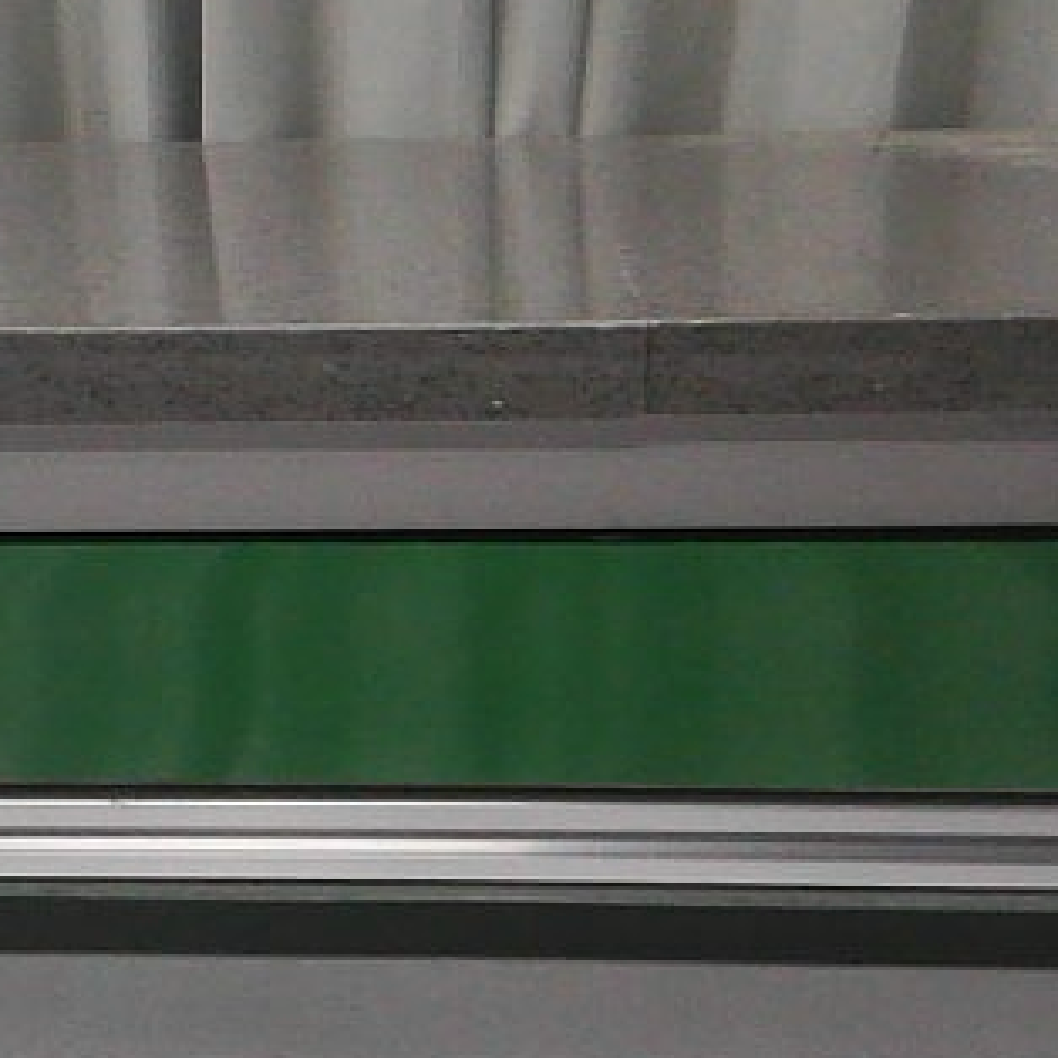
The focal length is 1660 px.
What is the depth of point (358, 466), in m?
0.690
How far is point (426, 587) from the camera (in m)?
0.460
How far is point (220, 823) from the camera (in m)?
0.366
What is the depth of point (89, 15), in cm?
127.1
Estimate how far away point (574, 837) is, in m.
0.361
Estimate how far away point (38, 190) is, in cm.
129.2
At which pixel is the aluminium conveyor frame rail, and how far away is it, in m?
(638, 844), 0.360 m
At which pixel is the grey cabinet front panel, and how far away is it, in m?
(726, 476), 0.679 m
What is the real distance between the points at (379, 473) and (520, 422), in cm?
6.2
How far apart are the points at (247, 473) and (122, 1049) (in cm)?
35.4
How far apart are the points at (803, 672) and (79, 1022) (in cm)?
19.4
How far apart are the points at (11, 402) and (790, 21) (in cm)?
81.0
